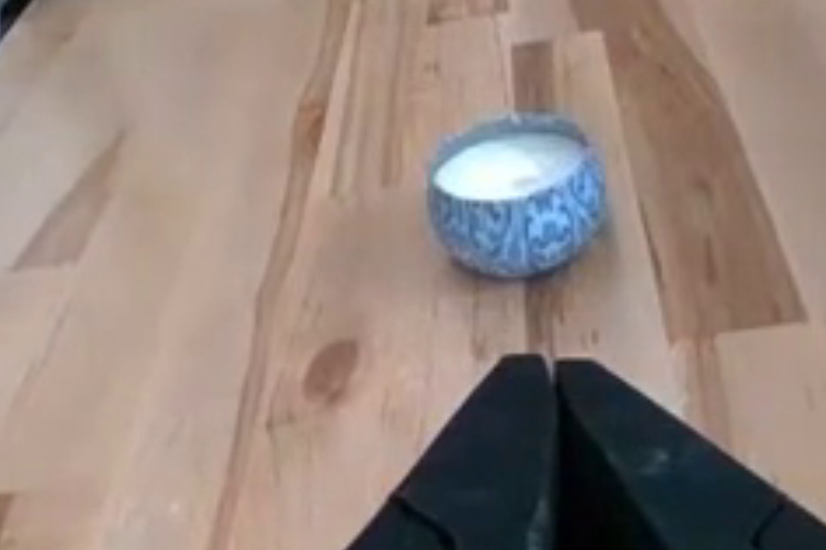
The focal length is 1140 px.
The width of the blue-and-white candle tin is 60 mm.
Judging by eye, the blue-and-white candle tin is 381 mm from the camera.
